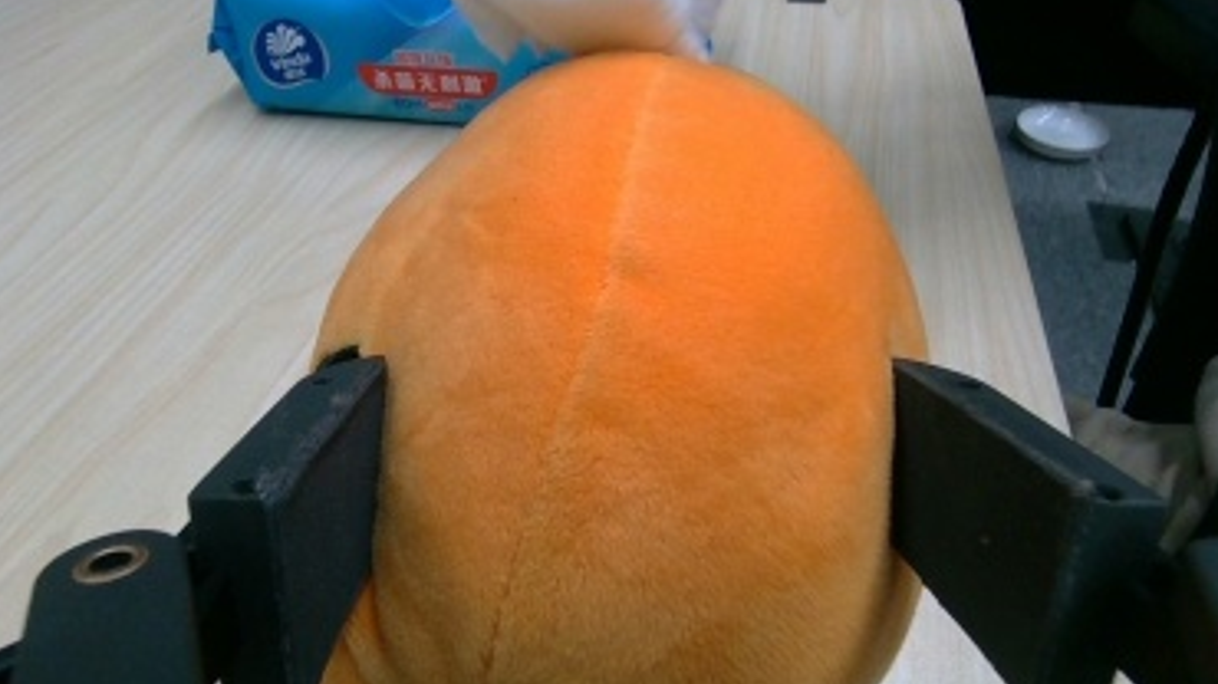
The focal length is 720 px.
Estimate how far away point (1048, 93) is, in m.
1.337
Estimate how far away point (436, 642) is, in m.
0.072
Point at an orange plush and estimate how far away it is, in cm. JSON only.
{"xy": [623, 291], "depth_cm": 7.3}
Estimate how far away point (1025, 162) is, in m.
1.409
